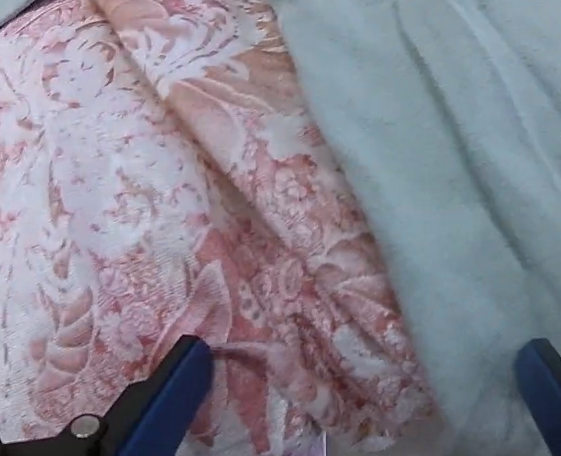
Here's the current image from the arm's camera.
From the lens, pixel [395, 132] is about 130 mm away.
Looking at pixel [112, 123] and pixel [234, 324], the camera sits closer to pixel [234, 324].
The z-distance from the camera to pixel [7, 124] is 165 mm.
